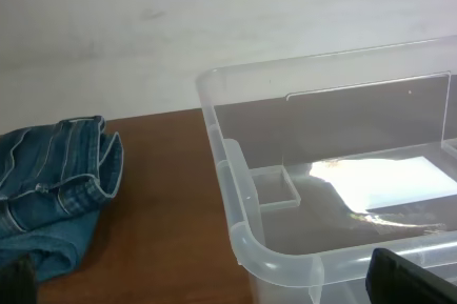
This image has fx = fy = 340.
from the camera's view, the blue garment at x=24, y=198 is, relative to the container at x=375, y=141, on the left.
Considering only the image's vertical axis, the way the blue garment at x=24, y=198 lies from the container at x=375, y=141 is down.
